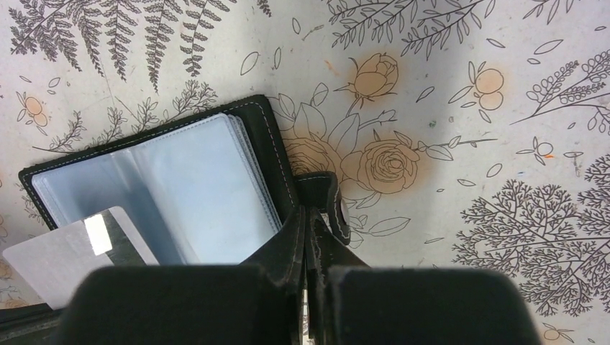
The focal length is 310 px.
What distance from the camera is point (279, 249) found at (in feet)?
0.303

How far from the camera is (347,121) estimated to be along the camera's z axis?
0.454ft

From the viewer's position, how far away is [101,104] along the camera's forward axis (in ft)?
0.525

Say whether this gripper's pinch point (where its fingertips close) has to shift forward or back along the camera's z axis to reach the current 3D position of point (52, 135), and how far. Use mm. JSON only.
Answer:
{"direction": "forward", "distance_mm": 24}

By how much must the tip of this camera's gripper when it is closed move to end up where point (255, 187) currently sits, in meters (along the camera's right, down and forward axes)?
(-0.024, -0.013, -0.003)

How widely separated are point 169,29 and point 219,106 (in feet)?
0.132

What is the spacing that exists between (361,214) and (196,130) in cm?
8.8

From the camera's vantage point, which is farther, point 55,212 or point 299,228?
point 55,212

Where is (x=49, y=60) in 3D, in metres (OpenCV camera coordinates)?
(-0.133, -0.059, 0.158)

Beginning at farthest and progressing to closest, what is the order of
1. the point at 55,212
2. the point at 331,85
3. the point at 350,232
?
the point at 55,212
the point at 350,232
the point at 331,85

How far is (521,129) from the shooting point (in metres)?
0.126

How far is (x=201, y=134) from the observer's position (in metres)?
0.144

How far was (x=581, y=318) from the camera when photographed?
0.147 meters

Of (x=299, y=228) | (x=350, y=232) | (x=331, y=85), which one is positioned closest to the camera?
(x=299, y=228)

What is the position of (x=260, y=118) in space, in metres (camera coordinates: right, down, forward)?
(-0.022, -0.026, 0.141)

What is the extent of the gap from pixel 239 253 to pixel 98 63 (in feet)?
0.390

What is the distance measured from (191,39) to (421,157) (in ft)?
0.381

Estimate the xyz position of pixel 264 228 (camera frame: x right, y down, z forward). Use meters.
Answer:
(-0.022, 0.026, 0.154)

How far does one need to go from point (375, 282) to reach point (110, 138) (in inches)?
7.00

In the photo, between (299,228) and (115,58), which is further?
(115,58)

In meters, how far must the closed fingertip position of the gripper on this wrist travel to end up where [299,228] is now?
0.038

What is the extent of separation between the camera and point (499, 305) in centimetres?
3.1

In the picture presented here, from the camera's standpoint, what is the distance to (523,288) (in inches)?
5.83

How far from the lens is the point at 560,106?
0.120 meters

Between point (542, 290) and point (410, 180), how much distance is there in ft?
0.275

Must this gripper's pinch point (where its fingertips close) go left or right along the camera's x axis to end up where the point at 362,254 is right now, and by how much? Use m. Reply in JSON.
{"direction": "right", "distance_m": 0.029}
